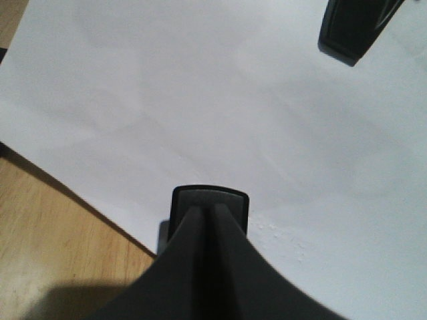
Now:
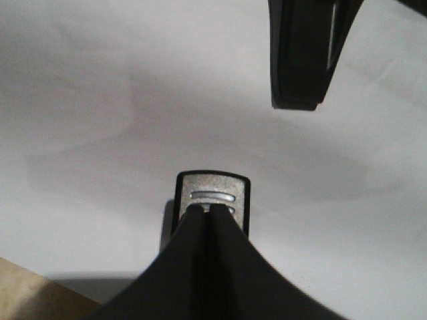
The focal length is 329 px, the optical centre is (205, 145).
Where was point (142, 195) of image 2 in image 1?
[142, 205]
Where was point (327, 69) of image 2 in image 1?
moved
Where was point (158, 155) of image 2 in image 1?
[157, 167]
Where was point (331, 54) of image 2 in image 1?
moved
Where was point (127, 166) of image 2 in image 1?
[128, 177]
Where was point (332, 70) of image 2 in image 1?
moved
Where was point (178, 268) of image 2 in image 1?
on the gripper
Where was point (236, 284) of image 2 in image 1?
on the gripper
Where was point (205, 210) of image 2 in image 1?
on the gripper
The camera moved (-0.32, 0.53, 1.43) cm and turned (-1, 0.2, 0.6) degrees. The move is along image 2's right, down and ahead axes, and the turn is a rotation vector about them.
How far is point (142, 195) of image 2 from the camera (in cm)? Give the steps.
Match in image 1: (142, 205)
Lens distortion: small
Without the rotation = (142, 205) rotated by (1, -0.2, -0.6) degrees = (142, 200)
Shift in y = 200 − 195 = 5 px, too small to triangulate
Estimated depth ≈ 19.0 cm
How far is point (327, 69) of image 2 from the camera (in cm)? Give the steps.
Match in image 1: it moved, so can't triangulate
Estimated depth ≈ 19.0 cm
